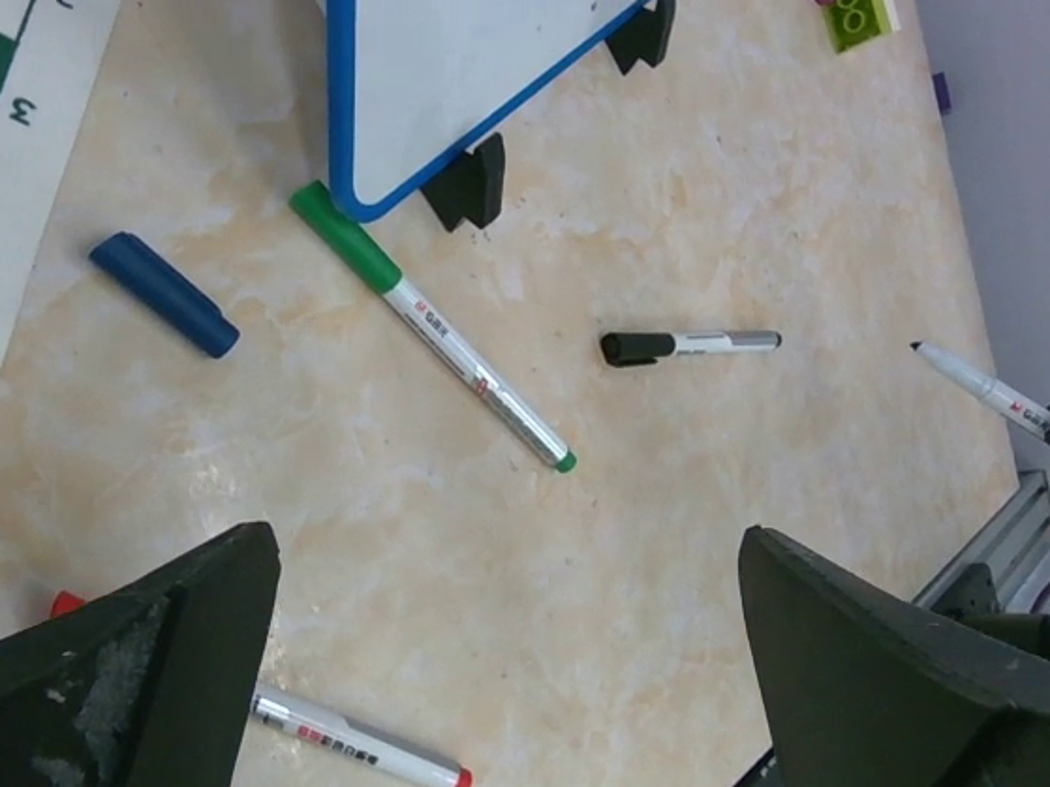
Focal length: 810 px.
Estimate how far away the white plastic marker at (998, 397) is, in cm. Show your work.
Physical span ~ 5.6 cm
Edges: (911, 345), (1048, 427)
Span in the image = sqrt((1048 - 911)**2 + (427 - 345)**2) = 160 px
Depth = focal length * physical span / span in the image = 810 * 5.6 / 160 = 28.4 cm
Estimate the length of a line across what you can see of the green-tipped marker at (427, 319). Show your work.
Physical span ~ 13.9 cm
Edges: (302, 190), (571, 468)
Span in the image = sqrt((571 - 302)**2 + (468 - 190)**2) = 387 px
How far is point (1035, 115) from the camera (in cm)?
68.6
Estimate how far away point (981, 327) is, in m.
0.694
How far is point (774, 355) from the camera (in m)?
0.447
